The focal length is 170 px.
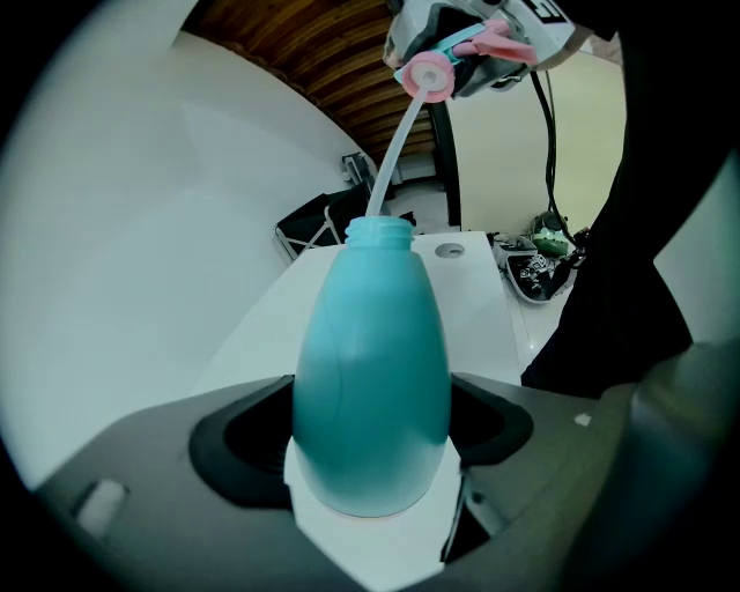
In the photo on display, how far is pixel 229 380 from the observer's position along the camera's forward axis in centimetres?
27.8

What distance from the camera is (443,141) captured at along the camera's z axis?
123.7 cm

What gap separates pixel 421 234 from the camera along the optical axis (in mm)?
1990

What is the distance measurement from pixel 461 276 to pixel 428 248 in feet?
0.420

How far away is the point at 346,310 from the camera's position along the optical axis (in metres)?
0.062

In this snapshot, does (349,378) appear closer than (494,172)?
Yes

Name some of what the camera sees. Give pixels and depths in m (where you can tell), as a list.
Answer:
- pink collar (424, 75)
- dip tube (391, 156)
- teal spray bottle (371, 371): 0.058 m

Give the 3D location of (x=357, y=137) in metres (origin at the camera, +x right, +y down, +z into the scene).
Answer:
(-0.189, -2.426, 2.170)

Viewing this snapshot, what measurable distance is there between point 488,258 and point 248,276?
1262mm

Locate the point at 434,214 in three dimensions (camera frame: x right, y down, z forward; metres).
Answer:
(0.934, -1.139, 2.326)

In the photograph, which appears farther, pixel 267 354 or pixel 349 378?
pixel 267 354

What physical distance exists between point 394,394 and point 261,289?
1305 mm

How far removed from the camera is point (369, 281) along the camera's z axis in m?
0.062

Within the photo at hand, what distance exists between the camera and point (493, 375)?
168 mm

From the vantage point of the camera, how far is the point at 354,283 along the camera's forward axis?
0.208 feet

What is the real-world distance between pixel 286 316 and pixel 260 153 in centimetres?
140.9

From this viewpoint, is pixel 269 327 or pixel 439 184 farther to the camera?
pixel 439 184

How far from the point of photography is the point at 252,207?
3.286ft
